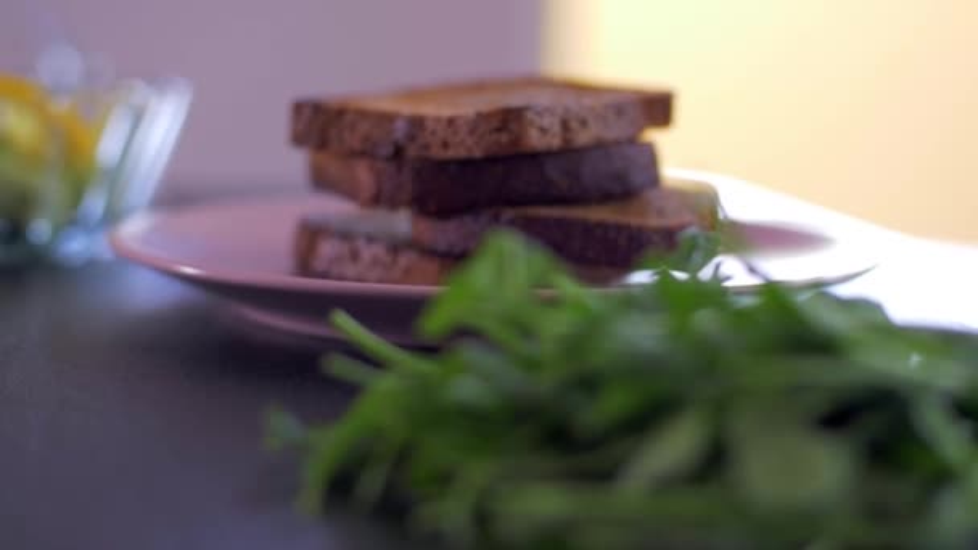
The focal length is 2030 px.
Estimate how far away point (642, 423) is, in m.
0.41
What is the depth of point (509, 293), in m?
0.42
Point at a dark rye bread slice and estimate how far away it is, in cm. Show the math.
Location: (478, 119)
Edges: (291, 129), (671, 110)
Apparent span = sqrt((671 - 291)^2 + (129 - 110)^2) = 380 px
True span ≈ 12.6 cm
Depth = focal length * true span / apparent span = 2030 * 12.6 / 380 = 67.3 cm
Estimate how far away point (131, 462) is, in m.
0.48
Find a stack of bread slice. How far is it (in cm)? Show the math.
Location: (484, 177)
Edges: (314, 184), (684, 193)
Apparent span = sqrt((684 - 314)^2 + (193 - 184)^2) = 370 px
True span ≈ 12.1 cm
Depth = focal length * true span / apparent span = 2030 * 12.1 / 370 = 66.4 cm
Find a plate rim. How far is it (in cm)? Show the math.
Location: (320, 285)
Edges: (127, 259), (874, 259)
Apparent span = 874 - 127 = 747 px
True span ≈ 21.6 cm
Depth = focal length * true span / apparent span = 2030 * 21.6 / 747 = 58.7 cm
